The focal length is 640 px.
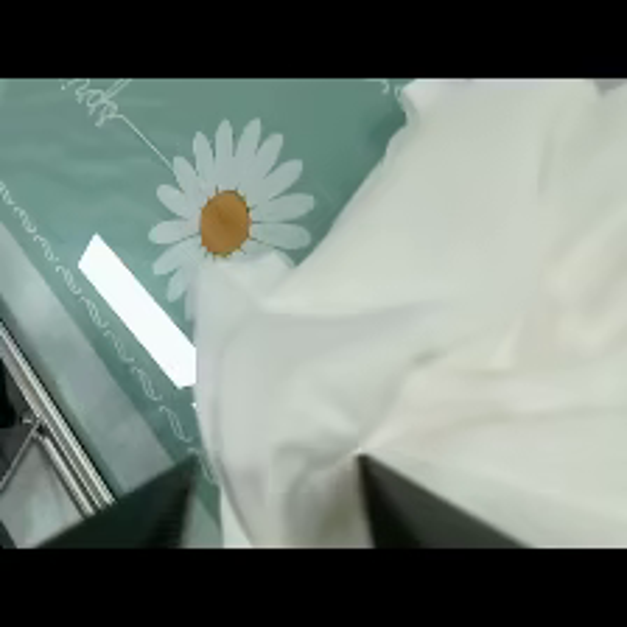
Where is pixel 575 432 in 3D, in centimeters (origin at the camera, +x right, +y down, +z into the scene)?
(11.8, 3.3, 25.0)

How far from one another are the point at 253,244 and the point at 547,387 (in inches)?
7.35

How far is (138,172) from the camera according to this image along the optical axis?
0.43 m

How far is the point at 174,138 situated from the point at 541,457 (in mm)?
288

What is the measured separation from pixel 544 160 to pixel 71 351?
1.130 ft

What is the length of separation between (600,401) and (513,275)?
0.194 feet

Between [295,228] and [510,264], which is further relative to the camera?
[295,228]

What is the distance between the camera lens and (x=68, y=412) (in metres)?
0.48

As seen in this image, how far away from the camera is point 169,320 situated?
1.364 ft

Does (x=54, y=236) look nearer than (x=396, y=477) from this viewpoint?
No

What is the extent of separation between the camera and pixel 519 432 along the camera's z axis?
0.25 metres

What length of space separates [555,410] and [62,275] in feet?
1.18

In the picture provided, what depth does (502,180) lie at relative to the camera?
0.27m

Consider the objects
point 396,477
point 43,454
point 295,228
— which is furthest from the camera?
point 43,454

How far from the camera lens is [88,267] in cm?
46.1

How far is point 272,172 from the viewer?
0.36 meters

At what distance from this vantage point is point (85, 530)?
13.9cm

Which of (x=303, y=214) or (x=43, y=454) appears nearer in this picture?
(x=303, y=214)

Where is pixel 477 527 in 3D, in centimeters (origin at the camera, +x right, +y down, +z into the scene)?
(4.5, 4.0, 14.2)

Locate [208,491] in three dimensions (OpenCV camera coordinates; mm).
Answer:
(-40, 89, 398)

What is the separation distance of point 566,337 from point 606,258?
1.34 inches

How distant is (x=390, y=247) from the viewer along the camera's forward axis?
268 mm

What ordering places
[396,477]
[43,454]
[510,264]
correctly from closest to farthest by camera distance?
1. [396,477]
2. [510,264]
3. [43,454]
